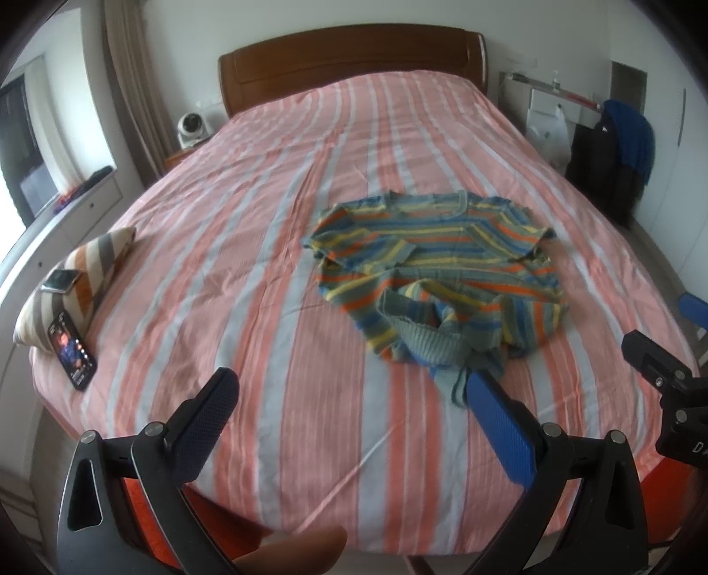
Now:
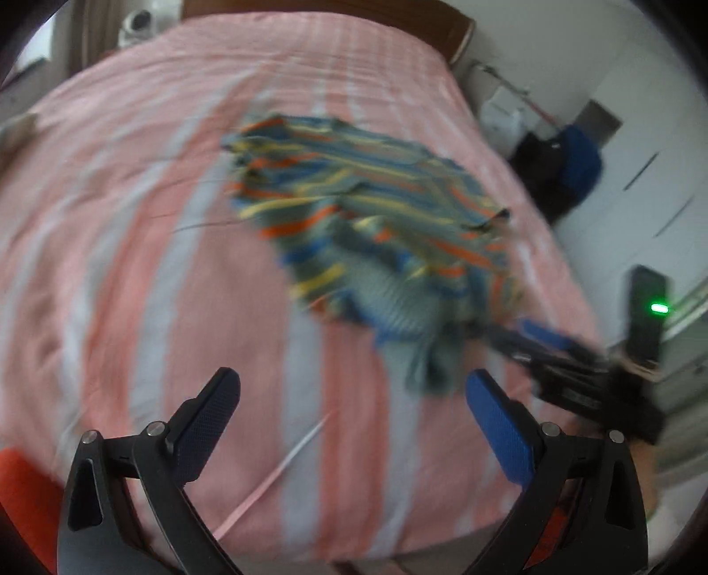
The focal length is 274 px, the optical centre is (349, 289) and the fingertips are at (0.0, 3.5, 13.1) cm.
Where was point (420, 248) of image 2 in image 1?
[462, 295]
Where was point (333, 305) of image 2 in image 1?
[395, 352]
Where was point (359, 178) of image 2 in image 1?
[413, 245]
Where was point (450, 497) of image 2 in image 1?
[503, 497]
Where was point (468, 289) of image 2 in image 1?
[503, 320]
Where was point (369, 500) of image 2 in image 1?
[426, 492]
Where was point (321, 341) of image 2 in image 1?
[389, 377]
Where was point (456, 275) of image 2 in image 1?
[493, 310]
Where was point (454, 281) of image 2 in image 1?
[491, 315]
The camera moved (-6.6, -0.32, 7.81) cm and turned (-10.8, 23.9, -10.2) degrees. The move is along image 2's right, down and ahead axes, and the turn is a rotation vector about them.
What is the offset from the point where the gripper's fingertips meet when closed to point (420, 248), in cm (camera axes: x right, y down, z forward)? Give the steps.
Match in image 1: (462, 295)
Lens distortion: too large to triangulate
Depth by eye ≈ 27.7 cm
Right of the camera ≈ 7.3 cm
Down from the camera ≈ -4.3 cm
From the fingertips = (right, down, depth) - fingertips = (7.3, -4.3, 27.7) - (0.0, 3.5, 13.1) = (7.3, -7.8, 14.6) cm
Between the fingers? no
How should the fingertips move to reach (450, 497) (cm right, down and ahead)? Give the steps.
Match in image 1: (503, 497)
Lens distortion: too large to triangulate
Depth by eye ≈ 17.8 cm
Right of the camera ≈ 8.9 cm
Down from the camera ≈ 18.4 cm
From the fingertips = (right, down, depth) - fingertips = (8.9, 18.4, 17.8) - (0.0, 3.5, 13.1) = (8.9, 14.9, 4.7) cm
Between the fingers? no
